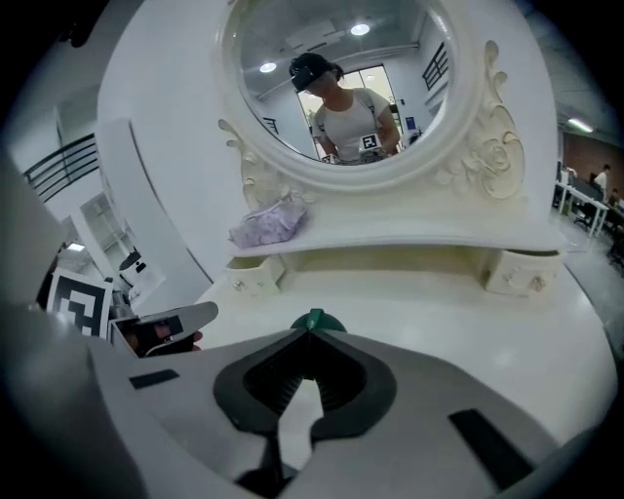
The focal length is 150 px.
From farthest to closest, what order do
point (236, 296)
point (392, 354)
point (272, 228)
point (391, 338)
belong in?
1. point (236, 296)
2. point (272, 228)
3. point (391, 338)
4. point (392, 354)

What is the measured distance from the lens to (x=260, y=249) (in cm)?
30.7

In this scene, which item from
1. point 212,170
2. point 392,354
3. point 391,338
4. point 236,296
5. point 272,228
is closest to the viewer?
point 392,354

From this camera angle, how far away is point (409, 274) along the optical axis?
0.792 ft

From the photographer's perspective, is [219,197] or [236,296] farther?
[219,197]

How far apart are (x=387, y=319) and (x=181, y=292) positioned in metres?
1.201

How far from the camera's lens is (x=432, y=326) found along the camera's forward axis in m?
0.156

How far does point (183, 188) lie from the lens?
51.5cm

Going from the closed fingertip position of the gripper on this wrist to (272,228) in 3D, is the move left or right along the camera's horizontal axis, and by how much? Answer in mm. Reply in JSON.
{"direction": "left", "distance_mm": 69}

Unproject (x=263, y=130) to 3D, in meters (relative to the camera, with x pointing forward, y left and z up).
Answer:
(0.263, 0.108, 0.283)

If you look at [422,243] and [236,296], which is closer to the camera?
[422,243]

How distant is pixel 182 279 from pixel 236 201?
2.689 ft

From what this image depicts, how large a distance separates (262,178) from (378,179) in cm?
26.8

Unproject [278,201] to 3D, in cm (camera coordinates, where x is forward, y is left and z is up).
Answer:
(35.2, 8.4, 13.7)

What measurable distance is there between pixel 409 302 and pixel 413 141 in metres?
0.277

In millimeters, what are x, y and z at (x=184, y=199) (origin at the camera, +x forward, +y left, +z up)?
(561, 622, 277)

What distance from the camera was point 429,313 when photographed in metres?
0.172

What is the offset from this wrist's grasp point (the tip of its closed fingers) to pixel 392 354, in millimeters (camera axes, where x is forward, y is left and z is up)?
(-43, -50, 1)

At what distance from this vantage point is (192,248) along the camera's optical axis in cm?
83.7

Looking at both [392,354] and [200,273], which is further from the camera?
[200,273]

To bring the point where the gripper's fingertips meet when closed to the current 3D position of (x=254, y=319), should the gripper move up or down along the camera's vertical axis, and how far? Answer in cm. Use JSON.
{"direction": "down", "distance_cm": 7.3}

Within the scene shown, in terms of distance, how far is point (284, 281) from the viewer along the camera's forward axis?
340 mm

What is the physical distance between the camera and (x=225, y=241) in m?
0.617

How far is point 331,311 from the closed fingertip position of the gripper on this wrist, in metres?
0.143

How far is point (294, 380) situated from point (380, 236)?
0.671 ft

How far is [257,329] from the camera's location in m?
0.246

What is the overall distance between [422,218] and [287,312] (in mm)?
300
